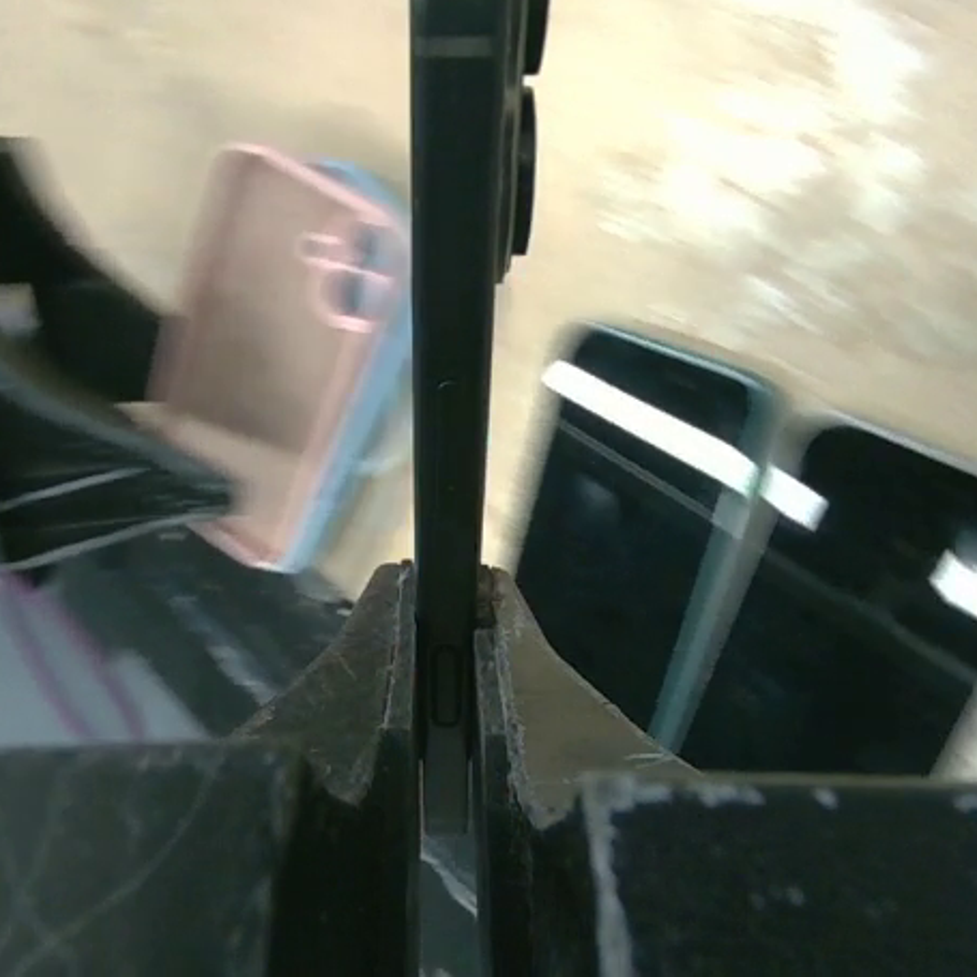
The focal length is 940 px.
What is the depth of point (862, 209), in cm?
24.2
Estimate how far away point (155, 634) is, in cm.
45.7
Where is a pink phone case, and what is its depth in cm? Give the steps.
Pixel: (267, 344)
Opposite edges: (166, 329), (356, 386)
Span in the image = sqrt((356 - 166)^2 + (386 - 329)^2) = 198 px
Physical span: about 7.7 cm
Distance from the camera = focal length * physical span / span in the image = 940 * 7.7 / 198 = 36.6 cm
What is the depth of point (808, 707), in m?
0.257
